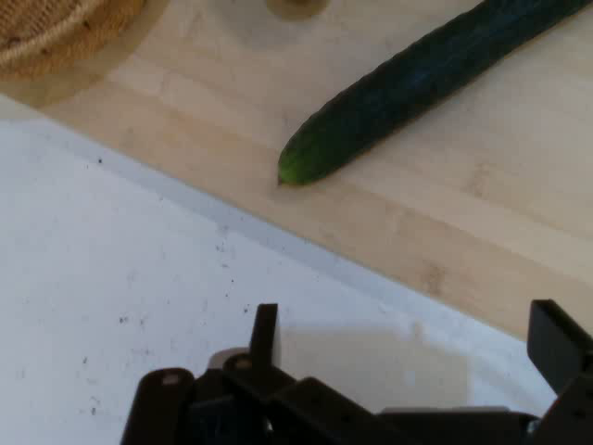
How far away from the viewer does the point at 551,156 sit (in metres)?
0.368

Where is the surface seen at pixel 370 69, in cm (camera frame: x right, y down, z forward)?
(5.2, -10.8, 39.8)

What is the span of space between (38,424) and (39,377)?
3.4 cm

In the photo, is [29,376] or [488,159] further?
[29,376]

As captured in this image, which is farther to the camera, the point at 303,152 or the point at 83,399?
the point at 83,399

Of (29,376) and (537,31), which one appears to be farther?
(29,376)

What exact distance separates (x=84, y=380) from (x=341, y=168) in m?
0.246

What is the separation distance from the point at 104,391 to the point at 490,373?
27.3 centimetres

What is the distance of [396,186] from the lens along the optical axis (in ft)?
1.269

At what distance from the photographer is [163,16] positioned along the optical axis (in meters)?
0.436

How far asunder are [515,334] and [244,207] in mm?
203

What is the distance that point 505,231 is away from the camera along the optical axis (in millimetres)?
370

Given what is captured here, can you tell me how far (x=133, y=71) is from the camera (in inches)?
17.15

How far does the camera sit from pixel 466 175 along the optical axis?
37.7cm

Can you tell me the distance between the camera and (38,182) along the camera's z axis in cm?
44.8

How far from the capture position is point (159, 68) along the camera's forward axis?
43.2 cm

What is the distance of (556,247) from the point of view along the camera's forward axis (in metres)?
0.363

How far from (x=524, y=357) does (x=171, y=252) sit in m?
0.254

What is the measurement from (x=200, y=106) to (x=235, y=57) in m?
0.045

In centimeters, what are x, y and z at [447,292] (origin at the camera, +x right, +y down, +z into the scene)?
(10.0, 4.7, 37.5)

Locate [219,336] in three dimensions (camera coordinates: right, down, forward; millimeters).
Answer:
(-56, 82, 404)
